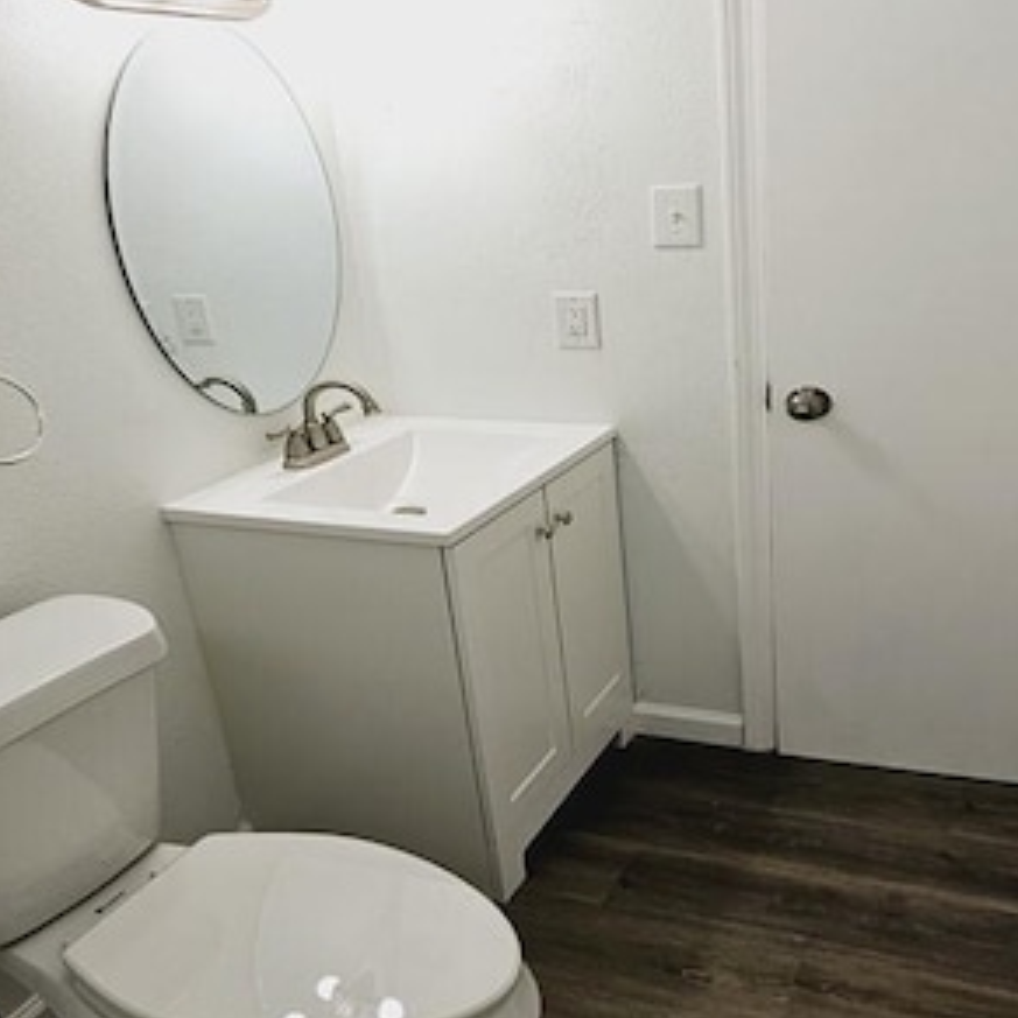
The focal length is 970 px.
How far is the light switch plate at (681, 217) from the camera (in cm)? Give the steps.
Edges: (677, 184), (677, 250)
Physical size ≈ 13.0 cm
Size in pixels = 250 - 184 = 66 px
Depth = focal length · physical size / size in pixels = 970 · 13.0 / 66 = 191.1 cm
